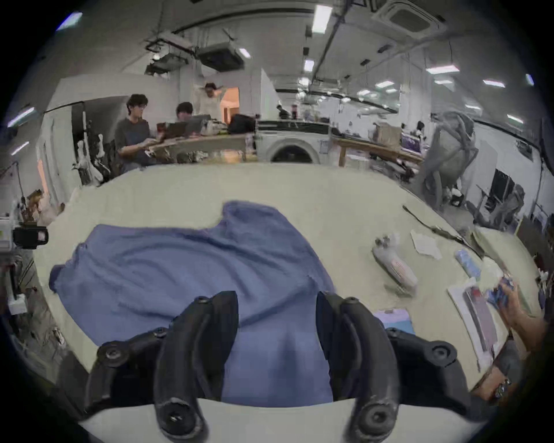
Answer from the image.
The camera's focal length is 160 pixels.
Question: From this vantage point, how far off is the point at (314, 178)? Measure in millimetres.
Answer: Maybe 716 millimetres.

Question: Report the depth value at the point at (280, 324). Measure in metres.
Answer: Around 0.186 metres.

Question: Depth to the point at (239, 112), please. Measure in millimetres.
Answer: Its depth is about 4996 millimetres.

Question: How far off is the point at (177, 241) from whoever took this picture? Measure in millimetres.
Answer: The depth is 304 millimetres.

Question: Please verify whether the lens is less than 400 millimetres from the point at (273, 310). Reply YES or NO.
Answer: YES.

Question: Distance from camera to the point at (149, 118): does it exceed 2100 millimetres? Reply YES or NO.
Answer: YES.

